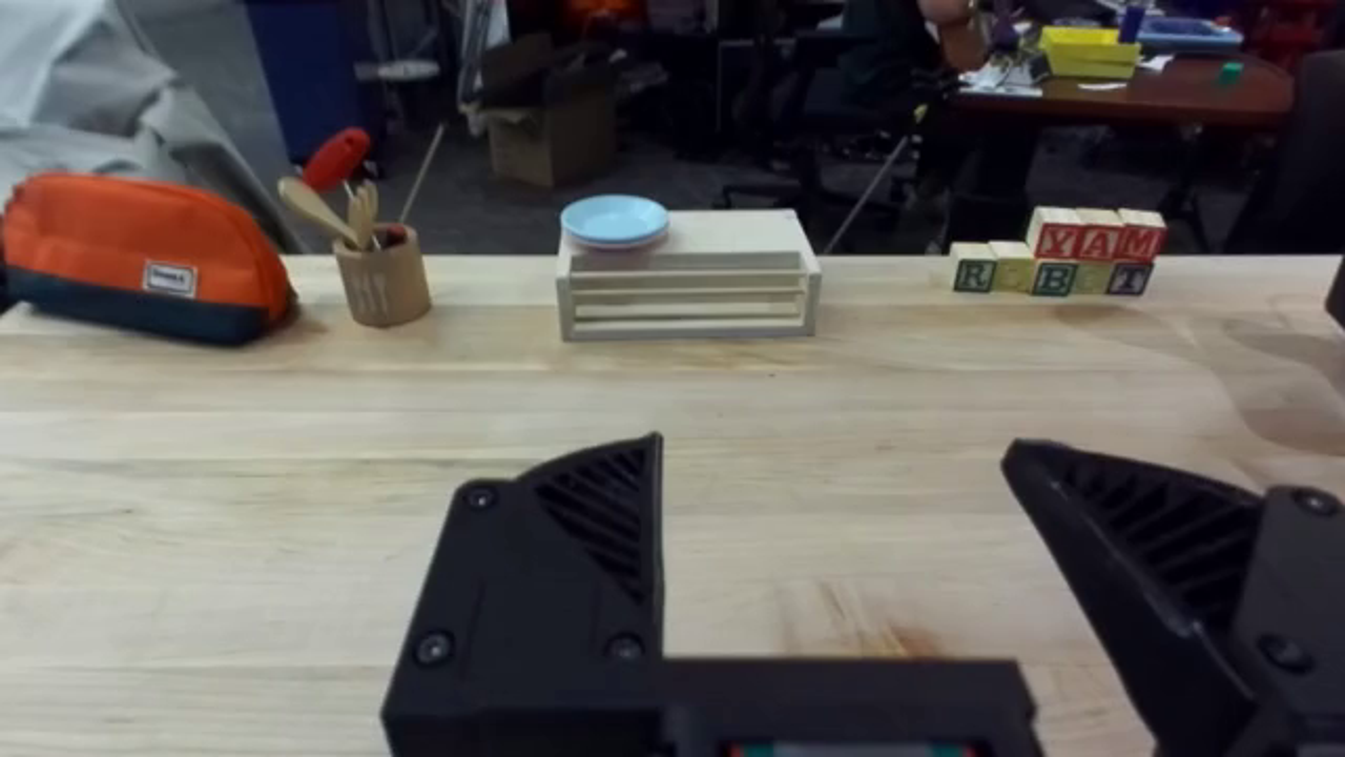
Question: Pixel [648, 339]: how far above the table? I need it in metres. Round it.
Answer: 0.00 metres.

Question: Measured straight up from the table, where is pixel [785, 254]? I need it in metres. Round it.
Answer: 0.05 metres.

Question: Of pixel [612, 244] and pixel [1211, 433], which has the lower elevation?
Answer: Pixel [1211, 433].

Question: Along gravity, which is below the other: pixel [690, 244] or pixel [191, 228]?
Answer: Pixel [690, 244].

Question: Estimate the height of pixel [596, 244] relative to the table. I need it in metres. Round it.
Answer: 0.06 metres.

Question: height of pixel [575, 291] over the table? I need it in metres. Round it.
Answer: 0.04 metres.

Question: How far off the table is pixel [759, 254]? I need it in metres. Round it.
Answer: 0.05 metres.

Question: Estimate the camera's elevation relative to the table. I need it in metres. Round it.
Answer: 0.29 metres.

